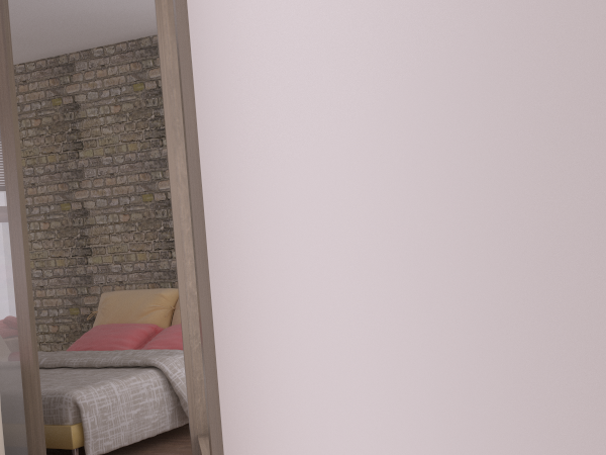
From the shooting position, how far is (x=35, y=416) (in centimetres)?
502

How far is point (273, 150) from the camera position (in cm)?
97

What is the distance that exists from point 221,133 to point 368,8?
108cm

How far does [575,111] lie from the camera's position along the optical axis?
0.92 feet

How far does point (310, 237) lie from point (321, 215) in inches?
2.4

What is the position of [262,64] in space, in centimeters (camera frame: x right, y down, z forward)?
(-4, -18, 100)

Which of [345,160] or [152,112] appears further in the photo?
[152,112]

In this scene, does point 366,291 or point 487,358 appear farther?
point 366,291

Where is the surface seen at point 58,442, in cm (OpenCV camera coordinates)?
(-150, 132, 562)

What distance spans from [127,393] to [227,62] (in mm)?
4885

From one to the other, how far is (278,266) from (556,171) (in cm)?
72

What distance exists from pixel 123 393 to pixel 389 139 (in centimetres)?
568

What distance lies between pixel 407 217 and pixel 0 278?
4976 mm

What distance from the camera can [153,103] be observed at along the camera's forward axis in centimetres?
817

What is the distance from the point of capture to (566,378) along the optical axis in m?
0.30

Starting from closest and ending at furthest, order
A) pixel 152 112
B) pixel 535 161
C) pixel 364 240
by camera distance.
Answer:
pixel 535 161
pixel 364 240
pixel 152 112

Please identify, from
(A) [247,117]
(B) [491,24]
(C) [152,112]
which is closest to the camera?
(B) [491,24]

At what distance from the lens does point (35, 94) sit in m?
8.89

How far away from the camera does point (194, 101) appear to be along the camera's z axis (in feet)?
7.50

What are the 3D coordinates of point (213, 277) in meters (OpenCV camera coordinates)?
(-0.21, 0.12, 2.12)

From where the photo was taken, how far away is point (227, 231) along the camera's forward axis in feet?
5.34

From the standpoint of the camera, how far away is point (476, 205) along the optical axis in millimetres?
376

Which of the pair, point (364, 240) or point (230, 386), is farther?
point (230, 386)
